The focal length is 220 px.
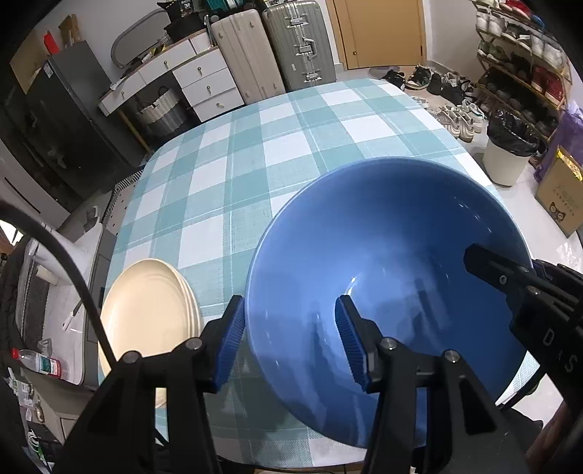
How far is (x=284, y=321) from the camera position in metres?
0.132

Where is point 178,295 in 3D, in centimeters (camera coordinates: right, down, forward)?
(-13.2, 6.3, 23.9)

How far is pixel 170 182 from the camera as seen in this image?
16.19 inches

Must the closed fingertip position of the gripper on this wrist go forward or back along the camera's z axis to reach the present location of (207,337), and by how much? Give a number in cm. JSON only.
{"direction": "back", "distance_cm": 5.0}

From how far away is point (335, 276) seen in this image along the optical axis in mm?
171

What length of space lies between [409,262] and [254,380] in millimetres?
186

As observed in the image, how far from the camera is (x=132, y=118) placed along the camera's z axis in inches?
49.73

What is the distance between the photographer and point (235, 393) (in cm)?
19.0

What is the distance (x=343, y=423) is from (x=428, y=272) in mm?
137

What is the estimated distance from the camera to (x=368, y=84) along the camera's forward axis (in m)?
0.429

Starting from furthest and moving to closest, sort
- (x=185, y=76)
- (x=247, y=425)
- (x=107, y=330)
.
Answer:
(x=185, y=76)
(x=107, y=330)
(x=247, y=425)

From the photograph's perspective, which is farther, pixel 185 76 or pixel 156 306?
pixel 185 76

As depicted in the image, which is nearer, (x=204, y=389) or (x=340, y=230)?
(x=204, y=389)

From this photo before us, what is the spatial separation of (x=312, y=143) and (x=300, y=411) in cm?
36.2

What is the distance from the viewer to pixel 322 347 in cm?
14.1

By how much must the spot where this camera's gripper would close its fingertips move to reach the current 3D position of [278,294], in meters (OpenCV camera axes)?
(-0.006, -0.002, 0.006)

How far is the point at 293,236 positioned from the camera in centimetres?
14.9

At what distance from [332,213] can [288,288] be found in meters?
0.062

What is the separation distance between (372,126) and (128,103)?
194.4 cm

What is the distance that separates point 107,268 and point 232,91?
1288 mm

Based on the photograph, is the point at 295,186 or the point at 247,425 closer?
the point at 247,425

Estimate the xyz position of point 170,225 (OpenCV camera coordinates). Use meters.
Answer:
(-0.200, -0.027, 0.340)

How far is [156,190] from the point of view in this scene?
415mm

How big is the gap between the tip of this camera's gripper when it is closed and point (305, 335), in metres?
0.030

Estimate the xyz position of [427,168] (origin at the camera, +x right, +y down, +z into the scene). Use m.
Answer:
(0.099, -0.052, 0.132)

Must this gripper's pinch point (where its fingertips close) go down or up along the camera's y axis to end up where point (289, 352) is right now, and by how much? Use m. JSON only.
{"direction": "down", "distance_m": 0.030}

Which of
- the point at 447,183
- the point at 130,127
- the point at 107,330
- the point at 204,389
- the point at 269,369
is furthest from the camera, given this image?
the point at 130,127
